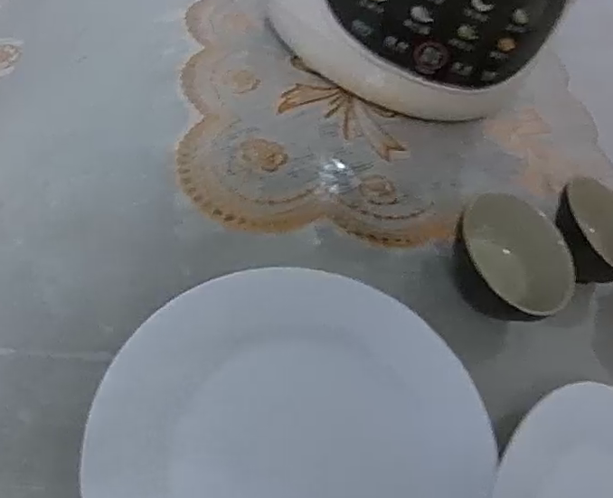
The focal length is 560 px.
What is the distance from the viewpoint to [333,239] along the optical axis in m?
0.24

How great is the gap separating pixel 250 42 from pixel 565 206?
0.19m

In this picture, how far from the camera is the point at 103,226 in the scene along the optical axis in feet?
0.70

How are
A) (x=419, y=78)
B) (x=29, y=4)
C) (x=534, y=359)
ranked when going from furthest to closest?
(x=29, y=4) > (x=419, y=78) > (x=534, y=359)

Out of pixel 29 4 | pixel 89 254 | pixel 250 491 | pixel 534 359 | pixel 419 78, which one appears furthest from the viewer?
pixel 29 4

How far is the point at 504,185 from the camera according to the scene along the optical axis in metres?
0.30

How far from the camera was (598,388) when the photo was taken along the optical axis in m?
0.23

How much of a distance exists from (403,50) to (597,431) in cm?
19.1

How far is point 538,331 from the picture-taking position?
252 mm

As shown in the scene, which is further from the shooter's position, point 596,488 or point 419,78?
point 419,78

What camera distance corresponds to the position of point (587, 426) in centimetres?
21.8

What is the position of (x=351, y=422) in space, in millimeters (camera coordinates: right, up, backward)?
(18, -63, -198)

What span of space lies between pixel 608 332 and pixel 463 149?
0.13 m

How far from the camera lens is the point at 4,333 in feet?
0.59

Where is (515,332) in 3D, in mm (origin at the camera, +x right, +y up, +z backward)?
(99, -33, -247)

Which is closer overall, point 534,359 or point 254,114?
point 534,359

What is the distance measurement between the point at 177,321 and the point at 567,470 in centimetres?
17.7

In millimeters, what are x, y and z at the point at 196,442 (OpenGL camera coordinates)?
(-36, -64, -172)

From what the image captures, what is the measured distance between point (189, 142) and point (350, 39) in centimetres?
9.3

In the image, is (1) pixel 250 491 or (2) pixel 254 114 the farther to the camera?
(2) pixel 254 114

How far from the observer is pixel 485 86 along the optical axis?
270 mm

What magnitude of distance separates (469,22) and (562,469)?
0.20 metres

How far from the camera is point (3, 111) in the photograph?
0.779 ft
